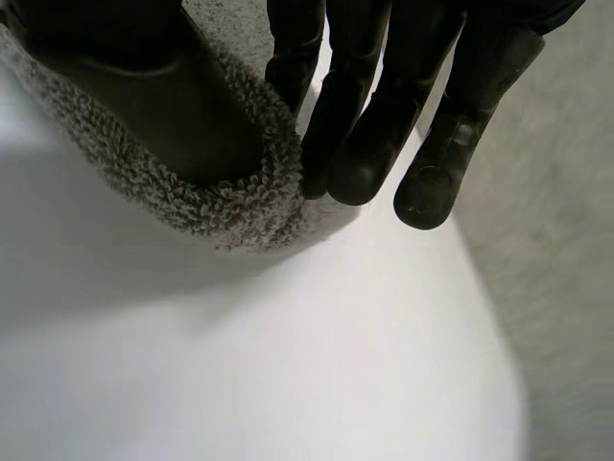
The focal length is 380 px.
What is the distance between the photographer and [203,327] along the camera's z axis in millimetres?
221

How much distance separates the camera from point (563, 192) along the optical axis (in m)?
0.547

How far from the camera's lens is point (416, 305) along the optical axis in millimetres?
433

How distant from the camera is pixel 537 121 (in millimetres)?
549

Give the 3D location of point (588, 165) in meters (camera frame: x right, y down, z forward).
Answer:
(0.401, -0.087, 0.526)

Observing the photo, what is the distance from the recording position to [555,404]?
59.7 cm

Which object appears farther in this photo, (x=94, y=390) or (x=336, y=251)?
(x=336, y=251)

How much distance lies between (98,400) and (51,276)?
0.061 metres

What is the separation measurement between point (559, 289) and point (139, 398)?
607mm

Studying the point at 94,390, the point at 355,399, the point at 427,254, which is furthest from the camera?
the point at 427,254

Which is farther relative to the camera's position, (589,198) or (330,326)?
(589,198)

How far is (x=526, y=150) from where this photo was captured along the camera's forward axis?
56.3 centimetres

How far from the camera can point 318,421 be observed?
266mm

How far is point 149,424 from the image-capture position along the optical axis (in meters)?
0.186

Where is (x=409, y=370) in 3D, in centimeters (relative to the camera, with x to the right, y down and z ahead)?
(10.6, 14.3, 37.8)

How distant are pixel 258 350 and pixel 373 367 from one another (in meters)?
0.135

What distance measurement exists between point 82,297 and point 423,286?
0.380m

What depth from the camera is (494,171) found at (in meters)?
0.591

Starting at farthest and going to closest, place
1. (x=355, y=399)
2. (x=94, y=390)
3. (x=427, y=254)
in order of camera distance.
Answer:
(x=427, y=254) > (x=355, y=399) > (x=94, y=390)

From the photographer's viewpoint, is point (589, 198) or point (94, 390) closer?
point (94, 390)

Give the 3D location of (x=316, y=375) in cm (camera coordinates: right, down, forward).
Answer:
(0.9, 10.8, 27.7)

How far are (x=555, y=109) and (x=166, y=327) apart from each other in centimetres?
59.1

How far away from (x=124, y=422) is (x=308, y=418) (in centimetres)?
12.7
